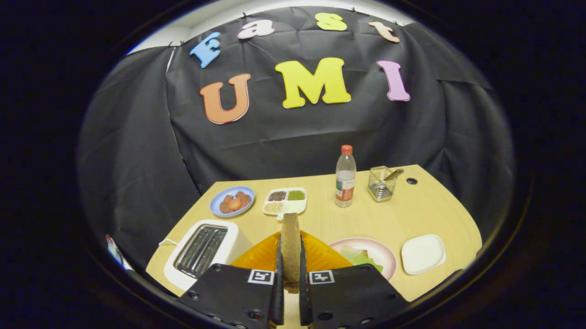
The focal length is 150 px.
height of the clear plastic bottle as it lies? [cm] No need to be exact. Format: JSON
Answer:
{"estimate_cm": 23}
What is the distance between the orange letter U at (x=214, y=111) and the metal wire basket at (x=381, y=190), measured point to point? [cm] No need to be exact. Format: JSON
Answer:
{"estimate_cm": 95}
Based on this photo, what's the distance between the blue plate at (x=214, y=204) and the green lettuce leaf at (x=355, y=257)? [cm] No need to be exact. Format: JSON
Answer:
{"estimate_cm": 57}
